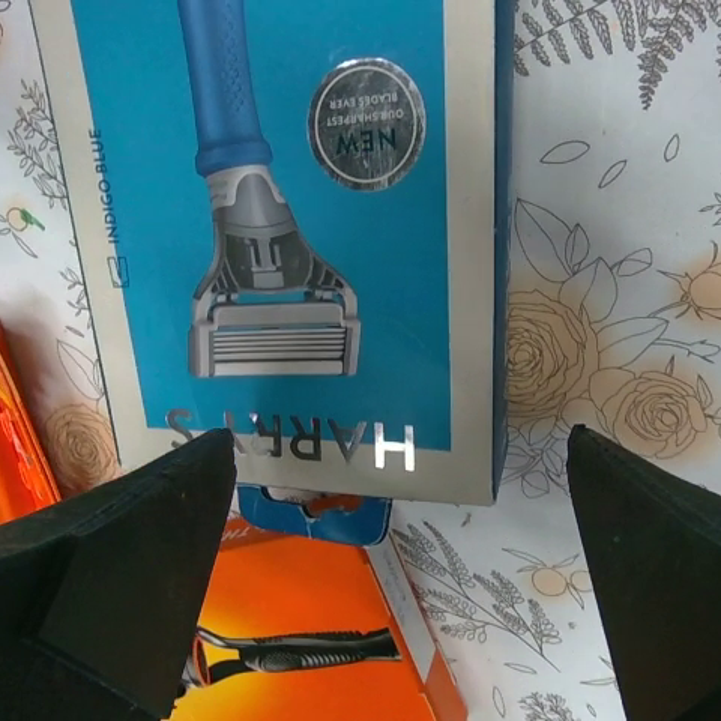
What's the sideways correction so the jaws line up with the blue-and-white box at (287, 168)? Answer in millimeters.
Left 27 millimeters.

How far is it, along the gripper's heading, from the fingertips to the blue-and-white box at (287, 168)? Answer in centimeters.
4.4 centimeters.

